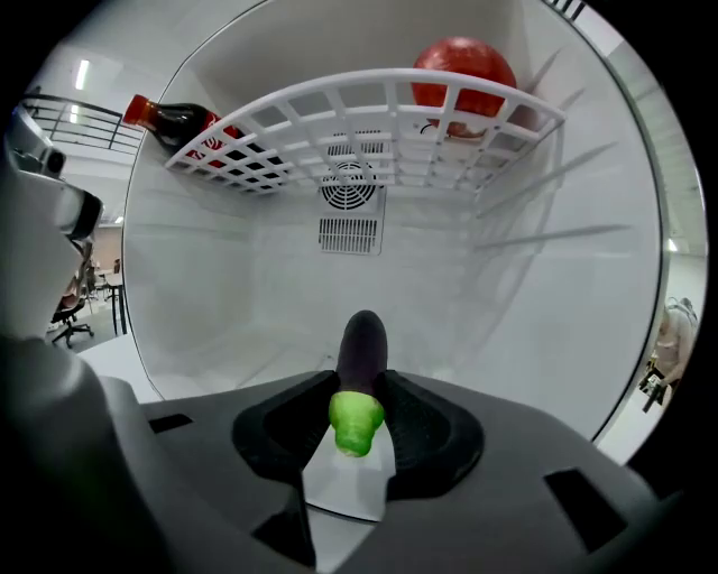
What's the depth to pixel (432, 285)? about 22.2 cm
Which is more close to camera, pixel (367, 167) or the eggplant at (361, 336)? the eggplant at (361, 336)
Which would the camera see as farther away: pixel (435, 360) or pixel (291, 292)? pixel (291, 292)
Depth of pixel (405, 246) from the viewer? about 22.5 cm
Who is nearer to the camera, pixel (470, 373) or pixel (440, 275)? pixel (470, 373)
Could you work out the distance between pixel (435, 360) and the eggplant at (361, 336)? about 16.8 cm
